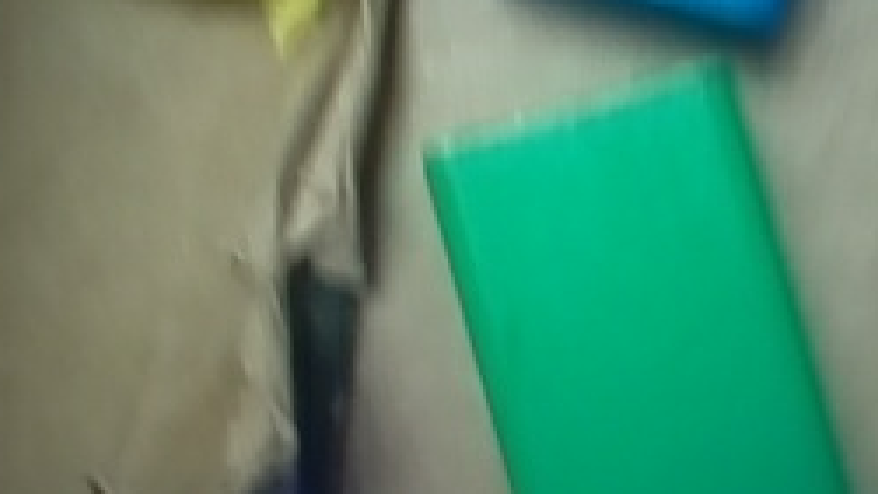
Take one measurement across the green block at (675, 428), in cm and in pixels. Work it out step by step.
Physical size ≈ 2.9 cm
Opposite edges: (507, 475), (821, 388)
Size in the image = √((821 − 507)² + (475 − 388)²) = 326 px
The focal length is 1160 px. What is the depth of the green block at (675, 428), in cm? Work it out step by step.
Distance from the camera = focal length × physical size ÷ size in the image = 1160 × 2.9 ÷ 326 = 10.3 cm
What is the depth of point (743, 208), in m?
0.103
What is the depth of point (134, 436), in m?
0.129
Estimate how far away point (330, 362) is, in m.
0.124
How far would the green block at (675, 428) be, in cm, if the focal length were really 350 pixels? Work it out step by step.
Distance from the camera = focal length × physical size ÷ size in the image = 350 × 2.9 ÷ 326 = 3.1 cm
